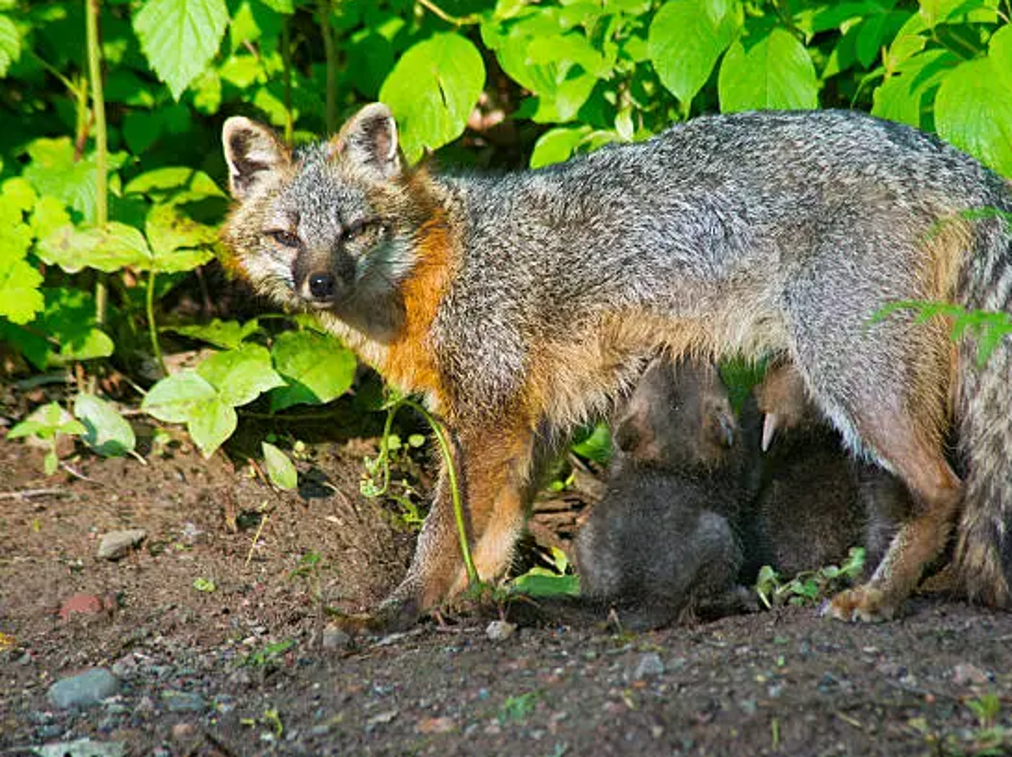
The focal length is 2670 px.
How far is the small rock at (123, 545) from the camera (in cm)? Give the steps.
Endpoints: (99, 543), (145, 539)
Actual size: about 24.9 cm
Size in the image = sqrt((145 - 99)^2 + (543 - 539)^2) = 46 px
Distance from the camera = focal length * actual size / size in the image = 2670 * 24.9 / 46 = 1445.3 cm
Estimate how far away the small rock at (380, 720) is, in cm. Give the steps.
Endpoints: (365, 723), (398, 714)
Actual size: about 12.7 cm
Size in the image = sqrt((398 - 365)^2 + (723 - 714)^2) = 34 px
Distance from the camera = focal length * actual size / size in the image = 2670 * 12.7 / 34 = 997.3 cm
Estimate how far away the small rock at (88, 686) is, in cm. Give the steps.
Endpoints: (49, 701), (118, 678)
Actual size: about 30.8 cm
Size in the image = sqrt((118 - 49)^2 + (701 - 678)^2) = 73 px
Distance from the camera = focal length * actual size / size in the image = 2670 * 30.8 / 73 = 1126.5 cm
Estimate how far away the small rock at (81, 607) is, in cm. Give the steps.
Endpoints: (59, 610), (102, 604)
Actual size: about 21.8 cm
Size in the image = sqrt((102 - 59)^2 + (610 - 604)^2) = 43 px
Distance from the camera = focal length * actual size / size in the image = 2670 * 21.8 / 43 = 1353.6 cm
